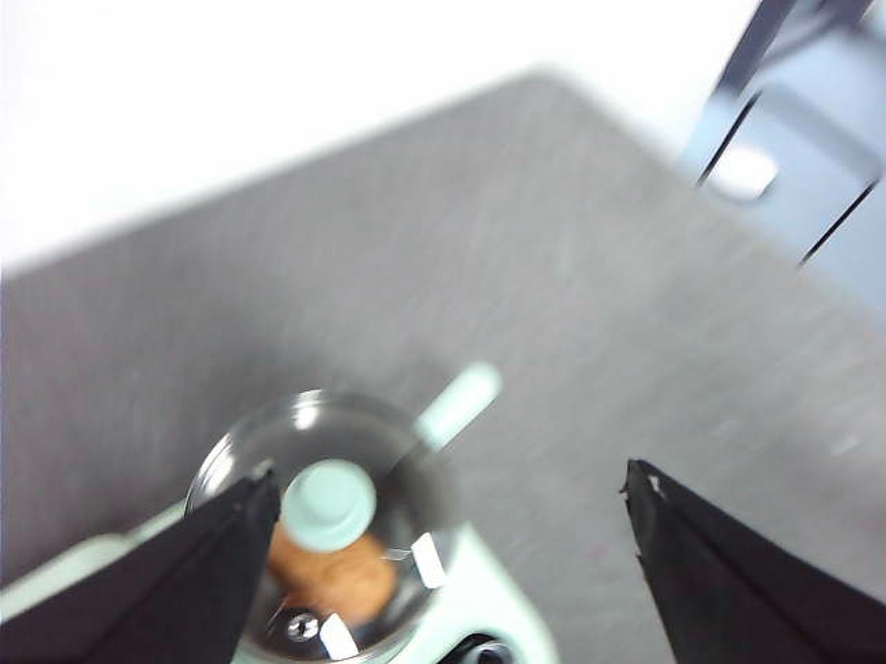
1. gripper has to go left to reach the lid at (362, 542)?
Yes.
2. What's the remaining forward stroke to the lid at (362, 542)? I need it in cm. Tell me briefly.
19.0 cm forward.
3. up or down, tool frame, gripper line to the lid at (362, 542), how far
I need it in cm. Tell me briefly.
16.8 cm down.
